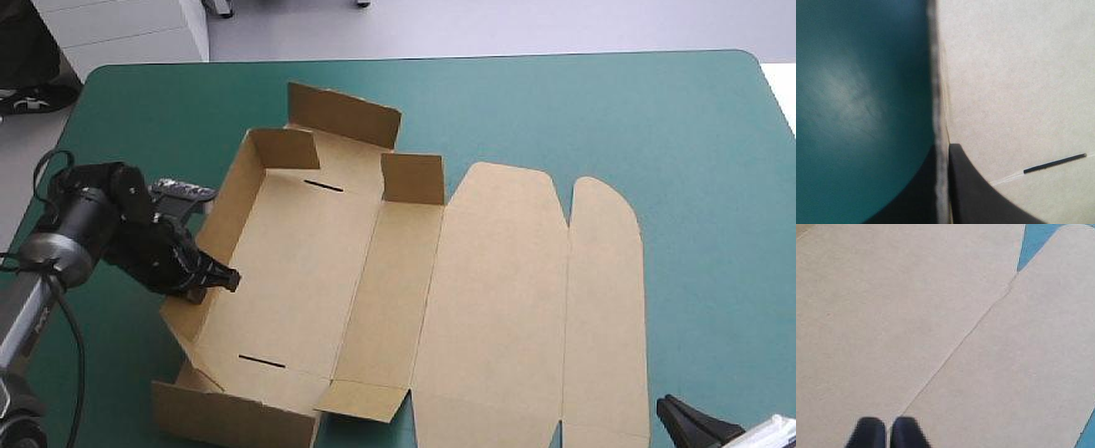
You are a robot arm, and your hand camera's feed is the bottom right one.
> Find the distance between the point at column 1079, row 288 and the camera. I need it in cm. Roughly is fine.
roughly 44 centimetres
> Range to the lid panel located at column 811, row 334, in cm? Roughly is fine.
roughly 36 centimetres
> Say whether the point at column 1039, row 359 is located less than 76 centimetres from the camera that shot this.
yep
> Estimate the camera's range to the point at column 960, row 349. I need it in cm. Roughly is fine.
roughly 37 centimetres
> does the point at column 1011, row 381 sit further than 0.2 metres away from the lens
yep
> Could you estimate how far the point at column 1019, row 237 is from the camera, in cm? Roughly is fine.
roughly 48 centimetres
